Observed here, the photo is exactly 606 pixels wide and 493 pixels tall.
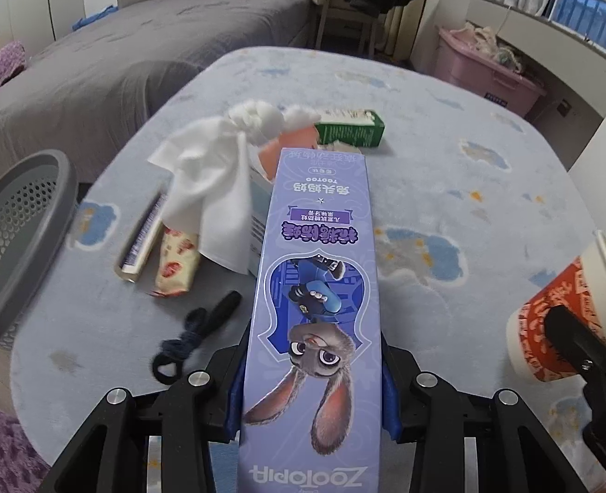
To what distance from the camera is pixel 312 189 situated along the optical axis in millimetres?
122

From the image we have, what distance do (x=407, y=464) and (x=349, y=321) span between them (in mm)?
119

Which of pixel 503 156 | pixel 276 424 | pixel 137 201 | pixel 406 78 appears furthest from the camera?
pixel 406 78

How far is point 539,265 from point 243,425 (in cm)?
30.1

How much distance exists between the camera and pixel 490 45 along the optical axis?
826mm

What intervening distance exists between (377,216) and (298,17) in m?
1.35

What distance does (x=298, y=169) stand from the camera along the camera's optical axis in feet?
0.42

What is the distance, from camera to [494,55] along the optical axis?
2.671ft

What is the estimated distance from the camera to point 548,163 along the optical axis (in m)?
0.35

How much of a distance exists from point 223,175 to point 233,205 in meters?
0.02

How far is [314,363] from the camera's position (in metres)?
0.08

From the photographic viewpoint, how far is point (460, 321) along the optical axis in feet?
0.59

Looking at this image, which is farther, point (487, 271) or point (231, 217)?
point (487, 271)

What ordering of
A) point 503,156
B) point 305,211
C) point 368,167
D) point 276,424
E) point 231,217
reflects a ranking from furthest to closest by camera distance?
point 503,156
point 368,167
point 231,217
point 305,211
point 276,424

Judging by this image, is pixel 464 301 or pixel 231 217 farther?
pixel 464 301

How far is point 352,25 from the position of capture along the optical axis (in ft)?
5.01

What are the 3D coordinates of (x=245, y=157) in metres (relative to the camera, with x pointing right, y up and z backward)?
(-0.033, 0.052, -0.156)

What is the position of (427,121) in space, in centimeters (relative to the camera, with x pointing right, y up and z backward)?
(17.2, 17.6, -34.2)

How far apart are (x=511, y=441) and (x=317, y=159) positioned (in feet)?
0.45

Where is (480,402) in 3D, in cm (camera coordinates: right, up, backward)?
(5.3, -4.7, -6.4)

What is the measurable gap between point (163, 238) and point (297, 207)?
0.430ft

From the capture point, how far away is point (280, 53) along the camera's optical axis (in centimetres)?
44.7

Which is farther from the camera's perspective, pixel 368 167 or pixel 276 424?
pixel 368 167
